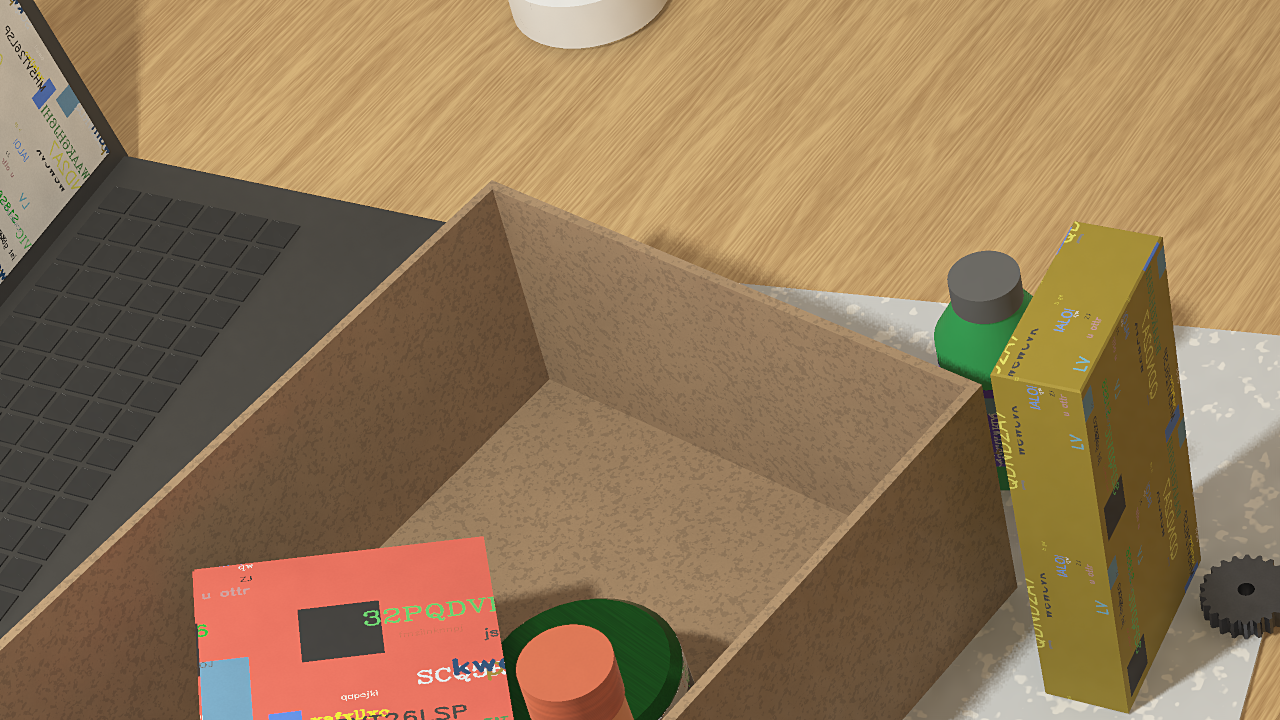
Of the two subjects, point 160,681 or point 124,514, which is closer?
point 160,681

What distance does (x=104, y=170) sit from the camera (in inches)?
66.94

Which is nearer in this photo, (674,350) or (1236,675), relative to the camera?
(1236,675)

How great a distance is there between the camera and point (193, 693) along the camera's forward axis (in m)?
1.426

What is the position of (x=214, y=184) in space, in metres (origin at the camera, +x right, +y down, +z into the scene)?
(-0.210, -0.087, 1.681)

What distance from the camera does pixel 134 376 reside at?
1.592 m

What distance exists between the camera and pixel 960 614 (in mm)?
1376

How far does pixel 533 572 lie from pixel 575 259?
0.445ft

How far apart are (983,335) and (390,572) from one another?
26.1cm

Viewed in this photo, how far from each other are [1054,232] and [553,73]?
292 millimetres

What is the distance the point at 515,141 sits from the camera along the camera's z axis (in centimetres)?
167.9

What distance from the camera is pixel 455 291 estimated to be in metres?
1.470

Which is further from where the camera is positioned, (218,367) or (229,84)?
(229,84)

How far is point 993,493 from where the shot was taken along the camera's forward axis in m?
1.363

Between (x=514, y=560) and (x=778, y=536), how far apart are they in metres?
0.116

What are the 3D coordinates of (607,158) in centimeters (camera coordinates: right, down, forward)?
(-1.6, -9.8, 165.6)

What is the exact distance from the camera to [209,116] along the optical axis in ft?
5.710

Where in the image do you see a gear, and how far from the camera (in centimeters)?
[1242, 596], 136.8 centimeters
